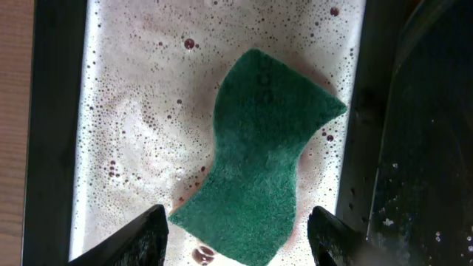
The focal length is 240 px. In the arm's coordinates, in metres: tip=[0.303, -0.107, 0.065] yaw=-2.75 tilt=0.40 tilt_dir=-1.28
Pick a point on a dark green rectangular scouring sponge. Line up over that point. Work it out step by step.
Dark green rectangular scouring sponge: at (258, 170)
Going straight down, the gripper lands at: (233, 188)
Error right in the picture ≈ 0.014 m
Error up in the picture ≈ 0.010 m
Picture right, in the arm's axes = (cos(yaw), sin(yaw)) = (cos(-2.75), sin(-2.75)) = (-0.924, -0.382)
Picture up, in the arm's axes = (-sin(yaw), cos(yaw)) = (0.382, -0.924)
Move = error right * picture right + error up * picture up = 0.014 * (-0.924, -0.382) + 0.010 * (0.382, -0.924) = (-0.009, -0.015) m
New position = tip + move = (0.303, -0.107) + (-0.009, -0.015) = (0.294, -0.122) m
Length of the move = sqrt((-0.009)^2 + (-0.015)^2) = 0.017 m
Lined up before moving (within 0.02 m)? 0.017 < 0.02, so yes
